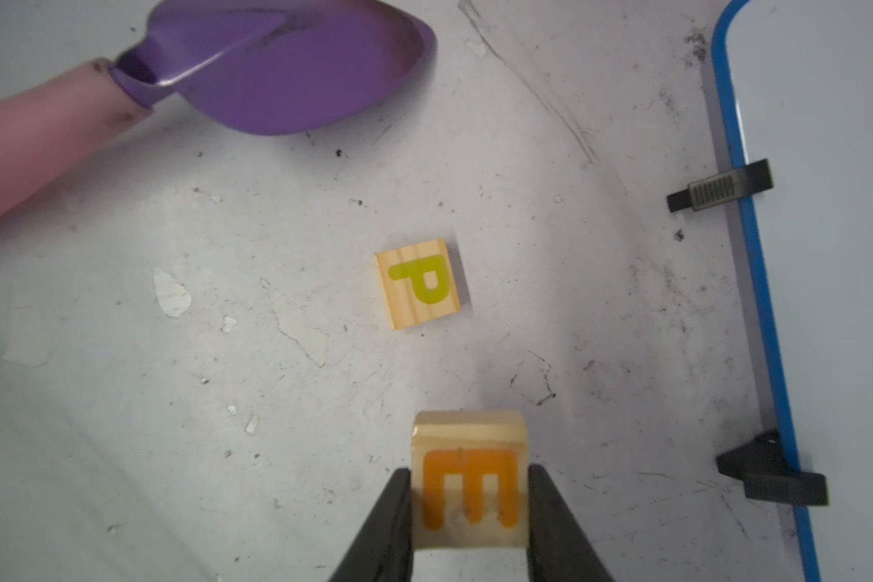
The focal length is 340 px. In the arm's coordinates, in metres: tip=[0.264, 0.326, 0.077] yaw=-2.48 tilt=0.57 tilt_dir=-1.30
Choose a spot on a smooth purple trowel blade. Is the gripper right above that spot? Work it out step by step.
Smooth purple trowel blade: at (308, 61)
Spot straight below the gripper: (467, 487)
Gap right in the picture ~ -0.051 m
Gap up in the picture ~ 0.126 m
Picture right, in the arm's axes = (cos(yaw), sin(yaw)) = (cos(-2.48), sin(-2.48)) = (-0.789, -0.614)
Picture up, in the arm's axes = (-sin(yaw), cos(yaw)) = (0.614, -0.789)
Move = gap right * picture right + gap up * picture up = -0.051 * (-0.789, -0.614) + 0.126 * (0.614, -0.789) = (0.118, -0.068) m
Target = tip + move = (0.264, 0.326) + (0.118, -0.068) = (0.382, 0.258) m
Distance to move = sqrt(0.118**2 + (-0.068)**2) = 0.136 m
Lined up (within 0.02 m)? 0.136 >= 0.02, so no
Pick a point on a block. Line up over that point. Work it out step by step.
Block: at (469, 447)
Spot straight below the gripper: (467, 487)
Gap right in the picture ~ -0.003 m
Gap up in the picture ~ 0.015 m
Picture right, in the arm's axes = (cos(yaw), sin(yaw)) = (cos(-2.48), sin(-2.48)) = (-0.789, -0.614)
Picture up, in the arm's axes = (-sin(yaw), cos(yaw)) = (0.614, -0.789)
Move = gap right * picture right + gap up * picture up = -0.003 * (-0.789, -0.614) + 0.015 * (0.614, -0.789) = (0.012, -0.010) m
Target = tip + move = (0.264, 0.326) + (0.012, -0.010) = (0.276, 0.316) m
Distance to move = sqrt(0.012**2 + (-0.010)**2) = 0.016 m
Lined up before moving (within 0.02 m)? 0.016 < 0.02, so yes
